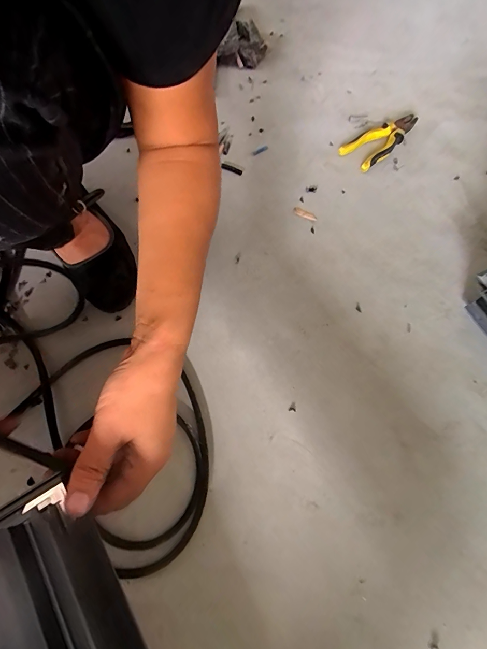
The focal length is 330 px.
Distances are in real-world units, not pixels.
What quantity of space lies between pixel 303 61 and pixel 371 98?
0.176 meters

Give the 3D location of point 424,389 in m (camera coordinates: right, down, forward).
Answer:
(0.247, 0.089, 0.457)

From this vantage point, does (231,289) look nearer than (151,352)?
No

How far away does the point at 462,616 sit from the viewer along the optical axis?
0.355 metres

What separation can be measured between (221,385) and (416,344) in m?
0.288

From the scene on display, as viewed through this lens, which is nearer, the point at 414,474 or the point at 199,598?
the point at 199,598

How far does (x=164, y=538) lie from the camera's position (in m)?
0.362

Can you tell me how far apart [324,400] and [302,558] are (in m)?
0.180

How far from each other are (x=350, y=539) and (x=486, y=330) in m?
0.346

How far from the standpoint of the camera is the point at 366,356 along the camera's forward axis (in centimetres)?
47.1

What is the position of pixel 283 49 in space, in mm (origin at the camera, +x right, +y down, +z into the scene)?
(92, -628, 767)

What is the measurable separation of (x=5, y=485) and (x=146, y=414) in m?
0.287

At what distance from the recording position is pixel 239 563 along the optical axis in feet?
1.196

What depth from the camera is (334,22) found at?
809 mm

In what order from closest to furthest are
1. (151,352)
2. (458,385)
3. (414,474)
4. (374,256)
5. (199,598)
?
(151,352) < (199,598) < (414,474) < (458,385) < (374,256)

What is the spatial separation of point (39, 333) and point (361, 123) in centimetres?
70.1

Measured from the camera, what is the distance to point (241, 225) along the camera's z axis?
1.805 feet

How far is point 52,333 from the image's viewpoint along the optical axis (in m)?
0.464

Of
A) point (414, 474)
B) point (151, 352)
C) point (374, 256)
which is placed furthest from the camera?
point (374, 256)

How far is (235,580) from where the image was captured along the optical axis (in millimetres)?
357

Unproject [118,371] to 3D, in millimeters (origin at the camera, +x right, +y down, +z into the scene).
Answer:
(-88, 33, 236)

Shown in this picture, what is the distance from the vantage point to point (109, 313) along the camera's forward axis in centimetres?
47.4

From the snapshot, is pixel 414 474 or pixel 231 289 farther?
pixel 231 289
